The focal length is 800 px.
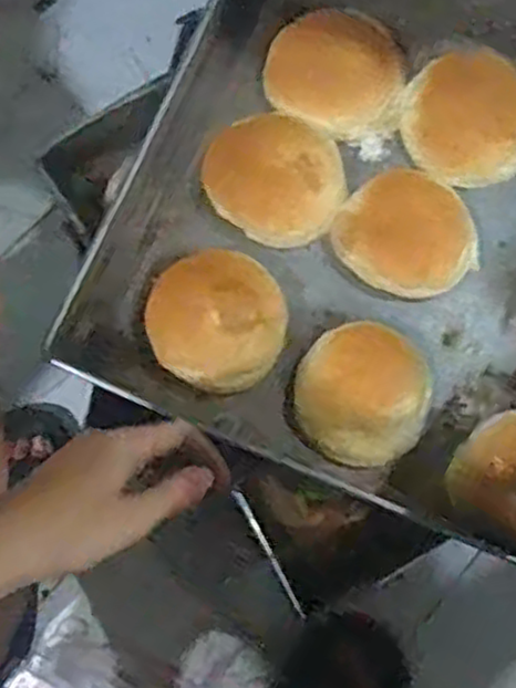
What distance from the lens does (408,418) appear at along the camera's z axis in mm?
561

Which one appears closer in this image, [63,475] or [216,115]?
[63,475]

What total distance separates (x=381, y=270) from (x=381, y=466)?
138 mm

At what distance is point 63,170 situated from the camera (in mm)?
627

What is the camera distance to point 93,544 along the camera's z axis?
15.44 inches

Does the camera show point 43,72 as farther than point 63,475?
Yes

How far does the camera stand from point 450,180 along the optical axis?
1.964 feet

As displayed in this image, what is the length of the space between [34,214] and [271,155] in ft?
1.364

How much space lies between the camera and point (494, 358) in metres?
0.587

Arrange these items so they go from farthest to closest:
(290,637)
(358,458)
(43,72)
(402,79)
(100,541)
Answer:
(43,72), (290,637), (402,79), (358,458), (100,541)

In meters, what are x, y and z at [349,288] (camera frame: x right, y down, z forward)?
(0.069, -0.043, 0.606)

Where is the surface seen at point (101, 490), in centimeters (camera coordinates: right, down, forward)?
(-7.9, 7.4, 40.6)

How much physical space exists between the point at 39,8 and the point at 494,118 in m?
0.591

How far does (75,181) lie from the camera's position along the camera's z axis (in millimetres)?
633

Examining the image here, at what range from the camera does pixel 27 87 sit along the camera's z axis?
2.948 ft

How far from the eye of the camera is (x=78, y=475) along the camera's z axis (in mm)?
405

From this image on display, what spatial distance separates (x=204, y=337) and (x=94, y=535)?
0.179 meters

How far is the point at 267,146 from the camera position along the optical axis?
56.8 centimetres

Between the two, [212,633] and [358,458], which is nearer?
[358,458]

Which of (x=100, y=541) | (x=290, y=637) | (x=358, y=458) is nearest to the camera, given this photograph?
(x=100, y=541)

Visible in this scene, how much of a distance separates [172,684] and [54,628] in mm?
128

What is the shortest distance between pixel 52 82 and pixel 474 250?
559mm

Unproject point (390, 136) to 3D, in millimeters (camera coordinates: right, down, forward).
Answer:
(104, -163, 618)
